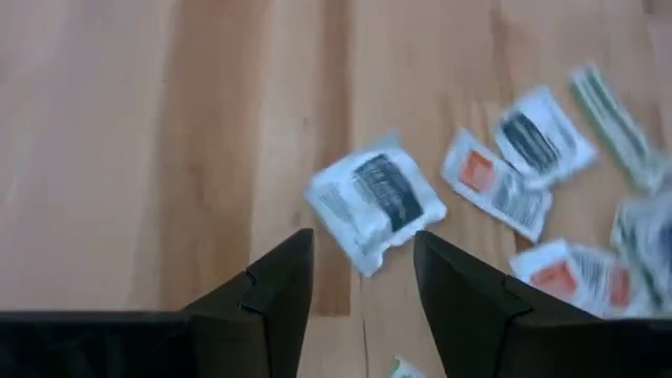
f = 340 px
what is distance of the white wipe packet near (x=372, y=197) to the camera
[centimeters] No need to be exact.
=> Depth: 16 cm.
